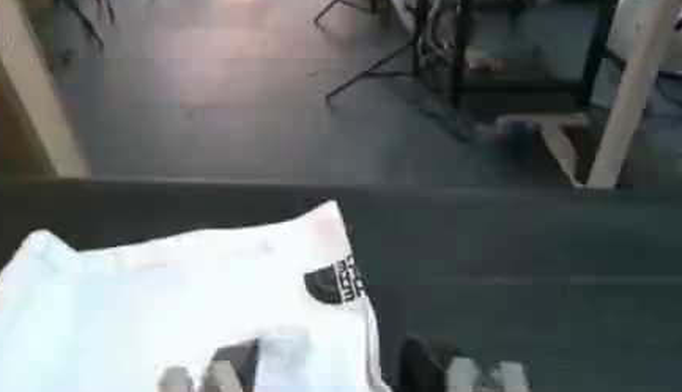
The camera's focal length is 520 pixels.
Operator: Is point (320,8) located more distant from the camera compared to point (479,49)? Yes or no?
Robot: yes
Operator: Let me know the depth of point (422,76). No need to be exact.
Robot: It's roughly 7 feet from the lens.
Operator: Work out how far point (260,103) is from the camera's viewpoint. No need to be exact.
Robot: Around 7 feet.
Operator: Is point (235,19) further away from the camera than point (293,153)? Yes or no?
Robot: yes
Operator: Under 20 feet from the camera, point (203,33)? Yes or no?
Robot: yes
